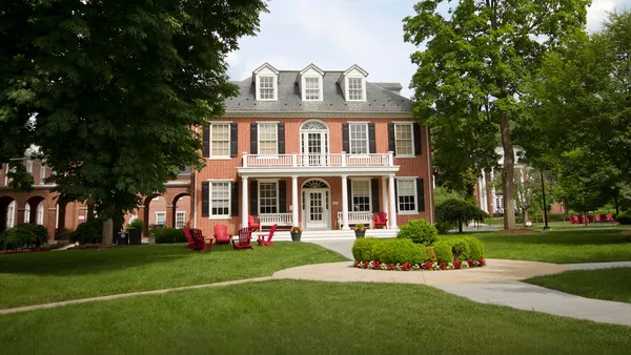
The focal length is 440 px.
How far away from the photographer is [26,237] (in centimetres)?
2264

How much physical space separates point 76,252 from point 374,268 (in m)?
12.5

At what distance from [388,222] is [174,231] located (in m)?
12.2

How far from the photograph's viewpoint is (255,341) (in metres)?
4.61

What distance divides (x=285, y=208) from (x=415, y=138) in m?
9.03

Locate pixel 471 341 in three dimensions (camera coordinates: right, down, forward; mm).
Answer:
(1575, 1660, 4422)

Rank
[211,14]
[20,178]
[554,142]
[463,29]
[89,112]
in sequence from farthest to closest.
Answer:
[463,29]
[554,142]
[20,178]
[211,14]
[89,112]

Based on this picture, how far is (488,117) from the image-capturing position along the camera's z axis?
23688 millimetres

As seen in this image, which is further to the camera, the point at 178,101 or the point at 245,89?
the point at 245,89

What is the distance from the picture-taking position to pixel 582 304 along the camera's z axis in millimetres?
6312

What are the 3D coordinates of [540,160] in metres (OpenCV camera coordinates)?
(12.13, -0.94, 23.69)

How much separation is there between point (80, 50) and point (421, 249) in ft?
30.4

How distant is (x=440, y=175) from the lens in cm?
2789

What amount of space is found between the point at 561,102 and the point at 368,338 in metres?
16.6

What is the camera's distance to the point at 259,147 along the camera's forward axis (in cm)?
2569

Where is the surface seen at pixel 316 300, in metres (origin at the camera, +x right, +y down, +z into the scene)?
(0.01, 1.90, 6.75)

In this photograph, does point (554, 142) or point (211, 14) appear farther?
point (554, 142)

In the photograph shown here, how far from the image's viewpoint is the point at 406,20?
25547mm

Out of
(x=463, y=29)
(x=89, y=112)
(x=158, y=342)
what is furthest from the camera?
(x=463, y=29)

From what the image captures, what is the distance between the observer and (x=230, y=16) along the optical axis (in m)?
12.8

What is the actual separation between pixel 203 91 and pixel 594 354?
1222 cm

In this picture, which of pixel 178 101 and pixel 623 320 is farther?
pixel 178 101

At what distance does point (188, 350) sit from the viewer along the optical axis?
14.4 ft
